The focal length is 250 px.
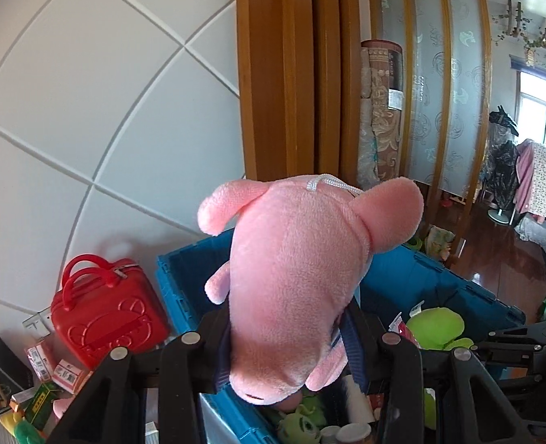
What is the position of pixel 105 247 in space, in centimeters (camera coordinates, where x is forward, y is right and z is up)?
(55.9, -45.5, -6.6)

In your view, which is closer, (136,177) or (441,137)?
(136,177)

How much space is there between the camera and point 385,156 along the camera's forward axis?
41.21 inches

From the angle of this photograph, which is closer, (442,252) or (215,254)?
(215,254)

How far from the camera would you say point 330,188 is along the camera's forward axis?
0.110 m

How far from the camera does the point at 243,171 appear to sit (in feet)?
2.621

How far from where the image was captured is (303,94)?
643mm

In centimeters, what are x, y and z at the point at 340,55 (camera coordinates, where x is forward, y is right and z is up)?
(71.3, 22.8, 59.1)

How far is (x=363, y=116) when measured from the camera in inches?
36.84

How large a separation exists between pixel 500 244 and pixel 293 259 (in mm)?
3252

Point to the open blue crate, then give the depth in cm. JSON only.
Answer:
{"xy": [431, 273], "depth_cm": 37.2}

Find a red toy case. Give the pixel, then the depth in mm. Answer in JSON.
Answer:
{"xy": [107, 318], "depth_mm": 449}

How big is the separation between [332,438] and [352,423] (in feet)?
0.125

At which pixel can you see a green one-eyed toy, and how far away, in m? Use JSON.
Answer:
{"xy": [302, 431], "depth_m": 0.248}

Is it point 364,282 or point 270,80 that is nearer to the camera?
point 364,282

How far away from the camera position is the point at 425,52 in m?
0.882

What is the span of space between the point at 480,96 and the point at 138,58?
1.364m

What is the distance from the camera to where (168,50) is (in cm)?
48.8

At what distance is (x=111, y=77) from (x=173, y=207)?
40.3 cm

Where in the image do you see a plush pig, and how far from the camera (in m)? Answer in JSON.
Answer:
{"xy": [298, 277], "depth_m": 0.087}

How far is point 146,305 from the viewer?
0.517m
